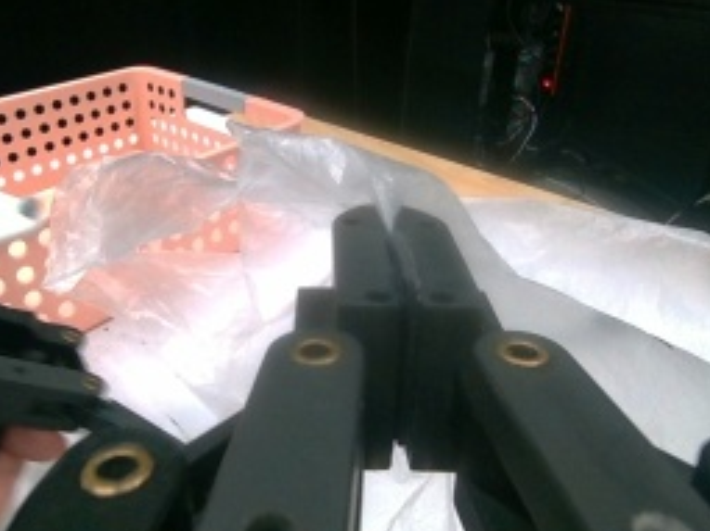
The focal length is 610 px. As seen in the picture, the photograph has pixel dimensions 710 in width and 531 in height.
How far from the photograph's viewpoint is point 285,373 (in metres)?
0.07

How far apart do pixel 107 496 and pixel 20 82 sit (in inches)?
43.85

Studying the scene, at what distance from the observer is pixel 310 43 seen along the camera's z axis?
1.44 metres

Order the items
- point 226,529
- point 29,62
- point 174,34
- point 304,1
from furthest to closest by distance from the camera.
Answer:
point 304,1, point 174,34, point 29,62, point 226,529

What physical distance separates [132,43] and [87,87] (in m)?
0.71

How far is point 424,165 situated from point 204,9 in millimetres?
849

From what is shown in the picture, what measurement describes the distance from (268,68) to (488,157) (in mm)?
860

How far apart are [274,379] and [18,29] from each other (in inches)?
43.32

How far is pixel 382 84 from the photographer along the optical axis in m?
1.69

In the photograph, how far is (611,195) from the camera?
1.75 m

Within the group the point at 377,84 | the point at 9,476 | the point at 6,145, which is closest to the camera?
the point at 9,476

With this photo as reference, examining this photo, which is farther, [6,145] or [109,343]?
[6,145]

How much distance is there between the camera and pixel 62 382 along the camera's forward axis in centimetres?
19.2

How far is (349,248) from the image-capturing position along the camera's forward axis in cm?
9.8

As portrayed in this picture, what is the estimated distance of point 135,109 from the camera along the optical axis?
1.729 feet

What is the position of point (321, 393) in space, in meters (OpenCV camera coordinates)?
(-0.004, 0.014, 0.067)

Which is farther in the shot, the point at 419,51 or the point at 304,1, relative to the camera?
the point at 419,51

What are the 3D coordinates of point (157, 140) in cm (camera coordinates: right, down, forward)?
(-17.6, -11.2, 52.8)

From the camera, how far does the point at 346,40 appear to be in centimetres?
152.3

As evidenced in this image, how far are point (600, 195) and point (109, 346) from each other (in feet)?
5.48

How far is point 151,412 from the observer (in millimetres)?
294

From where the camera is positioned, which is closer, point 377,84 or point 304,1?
point 304,1

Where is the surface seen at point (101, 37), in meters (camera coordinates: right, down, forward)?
(-0.458, -0.413, 1.058)
